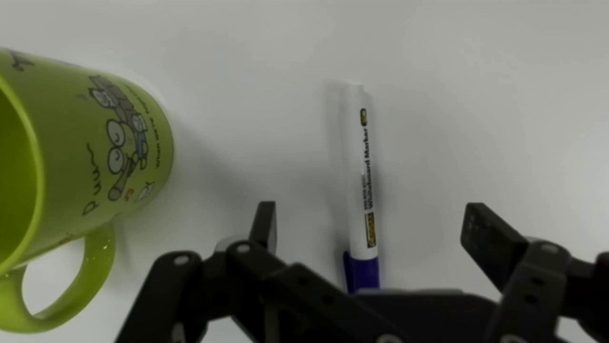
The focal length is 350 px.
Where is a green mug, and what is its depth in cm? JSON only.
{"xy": [90, 143], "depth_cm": 13.0}
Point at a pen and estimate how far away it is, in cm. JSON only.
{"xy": [362, 180], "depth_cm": 18.8}
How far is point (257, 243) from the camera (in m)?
0.122
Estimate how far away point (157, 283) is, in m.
0.097
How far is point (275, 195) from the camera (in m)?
0.205
